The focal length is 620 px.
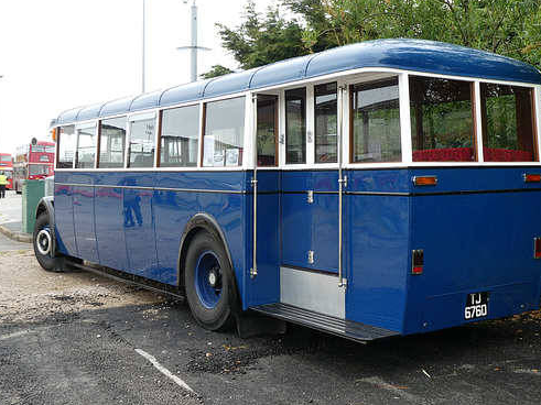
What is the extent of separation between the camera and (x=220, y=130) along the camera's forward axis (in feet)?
20.5

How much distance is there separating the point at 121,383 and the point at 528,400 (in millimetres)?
3020

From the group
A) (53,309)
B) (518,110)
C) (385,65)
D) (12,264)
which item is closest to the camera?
(385,65)

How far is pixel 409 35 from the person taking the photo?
8463 mm

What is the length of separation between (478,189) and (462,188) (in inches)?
7.8

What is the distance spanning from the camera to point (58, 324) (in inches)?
267

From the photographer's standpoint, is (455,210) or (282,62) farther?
(282,62)

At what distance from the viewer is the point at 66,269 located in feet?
33.8

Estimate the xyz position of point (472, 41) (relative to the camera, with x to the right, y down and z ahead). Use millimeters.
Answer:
(2619, -2096, 7883)

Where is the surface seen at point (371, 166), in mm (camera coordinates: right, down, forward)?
(798, -282, 4842)

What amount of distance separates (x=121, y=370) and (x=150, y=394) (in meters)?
0.66

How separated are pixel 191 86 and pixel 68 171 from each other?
3398mm

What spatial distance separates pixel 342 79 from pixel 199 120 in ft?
6.33

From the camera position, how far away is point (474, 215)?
497 cm

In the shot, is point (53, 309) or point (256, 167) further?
point (53, 309)

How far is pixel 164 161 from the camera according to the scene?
23.4 ft

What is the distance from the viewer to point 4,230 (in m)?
16.4

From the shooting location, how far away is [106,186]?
8.29 m

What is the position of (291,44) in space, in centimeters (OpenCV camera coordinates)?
(58, -441, 1710)

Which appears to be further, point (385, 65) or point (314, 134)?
point (314, 134)

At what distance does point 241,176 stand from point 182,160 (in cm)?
126

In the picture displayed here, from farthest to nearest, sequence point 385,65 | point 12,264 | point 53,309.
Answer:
point 12,264, point 53,309, point 385,65

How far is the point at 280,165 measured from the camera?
19.4 ft
